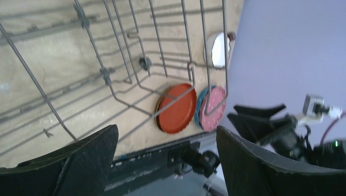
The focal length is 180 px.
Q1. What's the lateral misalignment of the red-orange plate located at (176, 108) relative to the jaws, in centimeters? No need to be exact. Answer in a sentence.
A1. The lateral shift required before the jaws line up with the red-orange plate located at (176, 108) is 1 centimeter to the right.

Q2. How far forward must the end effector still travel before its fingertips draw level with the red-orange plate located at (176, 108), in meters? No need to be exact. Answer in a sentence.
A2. The approach depth from the fingertips to the red-orange plate located at (176, 108) is about 0.28 meters.

